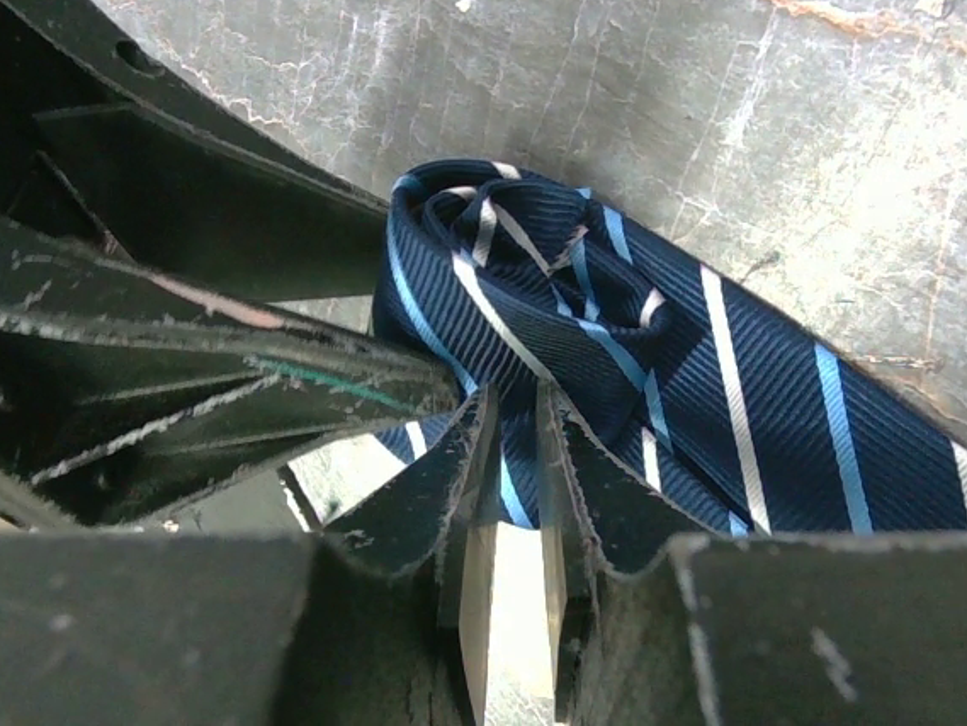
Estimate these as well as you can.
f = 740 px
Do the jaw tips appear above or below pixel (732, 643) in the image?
above
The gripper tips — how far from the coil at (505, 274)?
about 26 mm
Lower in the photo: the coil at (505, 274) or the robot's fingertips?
the robot's fingertips
